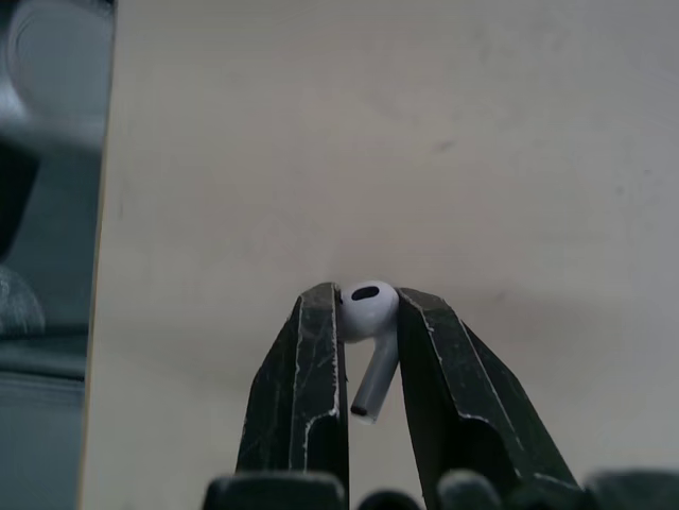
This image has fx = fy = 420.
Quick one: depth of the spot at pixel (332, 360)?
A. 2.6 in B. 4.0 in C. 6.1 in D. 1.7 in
A

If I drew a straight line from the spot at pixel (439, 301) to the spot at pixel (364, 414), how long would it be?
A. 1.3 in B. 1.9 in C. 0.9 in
A

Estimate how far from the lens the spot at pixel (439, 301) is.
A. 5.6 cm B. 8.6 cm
B

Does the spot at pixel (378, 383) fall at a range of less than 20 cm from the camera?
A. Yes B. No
A

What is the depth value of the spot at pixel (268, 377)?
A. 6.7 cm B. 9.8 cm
A

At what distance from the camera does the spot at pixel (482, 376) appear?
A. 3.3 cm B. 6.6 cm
B

